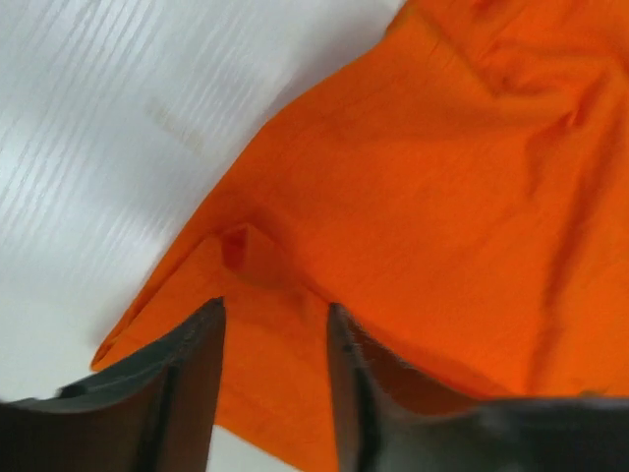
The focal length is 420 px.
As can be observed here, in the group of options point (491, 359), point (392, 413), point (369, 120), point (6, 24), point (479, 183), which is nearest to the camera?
point (392, 413)

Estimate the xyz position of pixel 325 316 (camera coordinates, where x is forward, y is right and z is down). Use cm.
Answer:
(20.5, 0.5, 3.9)

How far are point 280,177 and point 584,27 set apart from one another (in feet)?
0.463

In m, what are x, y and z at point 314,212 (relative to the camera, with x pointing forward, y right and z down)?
(0.183, 0.000, -0.010)

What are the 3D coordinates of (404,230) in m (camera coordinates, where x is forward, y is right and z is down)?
(0.197, 0.041, -0.002)

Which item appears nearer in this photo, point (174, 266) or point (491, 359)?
point (174, 266)

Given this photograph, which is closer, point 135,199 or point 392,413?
point 392,413

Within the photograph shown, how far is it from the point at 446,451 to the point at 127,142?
5.95 inches

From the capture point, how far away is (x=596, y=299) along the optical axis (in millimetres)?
245

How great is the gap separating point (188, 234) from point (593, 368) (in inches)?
10.30

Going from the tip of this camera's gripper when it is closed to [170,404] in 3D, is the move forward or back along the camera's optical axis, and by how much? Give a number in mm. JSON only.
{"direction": "back", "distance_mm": 72}

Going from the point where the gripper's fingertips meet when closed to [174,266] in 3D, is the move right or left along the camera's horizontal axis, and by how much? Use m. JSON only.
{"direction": "left", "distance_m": 0.046}

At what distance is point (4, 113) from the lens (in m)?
0.141

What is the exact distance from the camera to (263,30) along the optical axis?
152 millimetres

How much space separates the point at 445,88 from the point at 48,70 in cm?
14.9

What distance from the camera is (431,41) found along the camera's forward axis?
0.167 m

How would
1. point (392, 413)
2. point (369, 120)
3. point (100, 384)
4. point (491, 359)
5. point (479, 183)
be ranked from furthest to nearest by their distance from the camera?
point (491, 359)
point (479, 183)
point (369, 120)
point (100, 384)
point (392, 413)

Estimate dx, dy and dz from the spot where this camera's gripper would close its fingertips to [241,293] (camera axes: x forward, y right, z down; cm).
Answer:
(4.3, -2.0, 0.0)

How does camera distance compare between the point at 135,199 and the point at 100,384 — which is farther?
the point at 135,199

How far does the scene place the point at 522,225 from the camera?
0.213 m

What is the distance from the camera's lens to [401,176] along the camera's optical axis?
0.186 m

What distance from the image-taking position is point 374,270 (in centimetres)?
20.2

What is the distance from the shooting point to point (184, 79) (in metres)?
0.151

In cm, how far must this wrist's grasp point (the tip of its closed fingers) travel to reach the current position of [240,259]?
4.3

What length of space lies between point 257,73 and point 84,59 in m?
0.060

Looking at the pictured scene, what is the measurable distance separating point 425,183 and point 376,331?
3.12 inches

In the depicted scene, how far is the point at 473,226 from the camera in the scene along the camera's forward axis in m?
0.206
